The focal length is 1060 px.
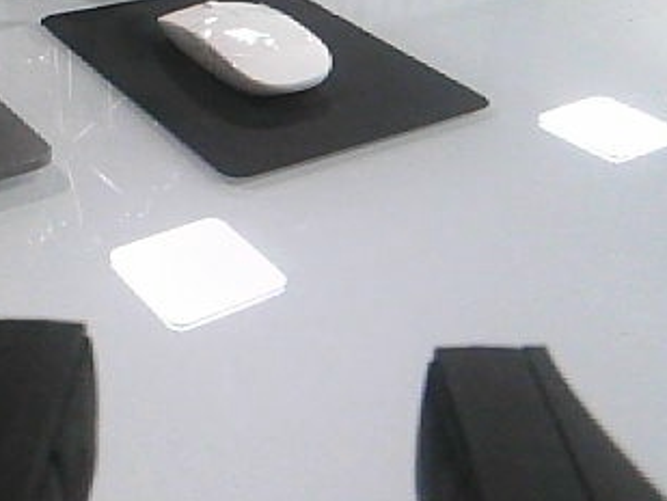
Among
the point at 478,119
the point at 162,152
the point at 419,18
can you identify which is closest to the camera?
the point at 162,152

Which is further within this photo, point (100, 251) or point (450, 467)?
point (100, 251)

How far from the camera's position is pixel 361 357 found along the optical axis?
1.236 feet

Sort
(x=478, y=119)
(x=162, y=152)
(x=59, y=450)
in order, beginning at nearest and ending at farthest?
(x=59, y=450) < (x=162, y=152) < (x=478, y=119)

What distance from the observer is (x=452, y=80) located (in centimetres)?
57.5

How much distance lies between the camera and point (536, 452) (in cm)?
9.7

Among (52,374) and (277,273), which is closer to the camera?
(52,374)

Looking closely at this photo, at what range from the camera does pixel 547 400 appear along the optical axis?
105mm

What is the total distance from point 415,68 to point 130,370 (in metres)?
0.292

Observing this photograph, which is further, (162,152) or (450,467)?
(162,152)

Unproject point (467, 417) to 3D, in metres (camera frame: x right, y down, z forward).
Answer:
(0.012, 0.015, 0.101)

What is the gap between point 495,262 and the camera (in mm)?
436

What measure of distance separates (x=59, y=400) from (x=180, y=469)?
23.1 centimetres

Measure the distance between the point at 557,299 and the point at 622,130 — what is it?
6.46 inches

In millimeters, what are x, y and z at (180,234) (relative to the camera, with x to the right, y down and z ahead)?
(-63, -7, 431)

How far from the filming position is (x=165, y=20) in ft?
1.866

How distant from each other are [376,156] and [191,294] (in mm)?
140

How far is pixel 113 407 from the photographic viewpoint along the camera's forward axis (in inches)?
13.53

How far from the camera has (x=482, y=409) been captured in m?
0.103

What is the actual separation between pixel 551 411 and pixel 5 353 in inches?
2.13

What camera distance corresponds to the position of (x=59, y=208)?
43.7cm

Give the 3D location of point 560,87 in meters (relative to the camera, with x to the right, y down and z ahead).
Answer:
(0.125, -0.090, 0.588)
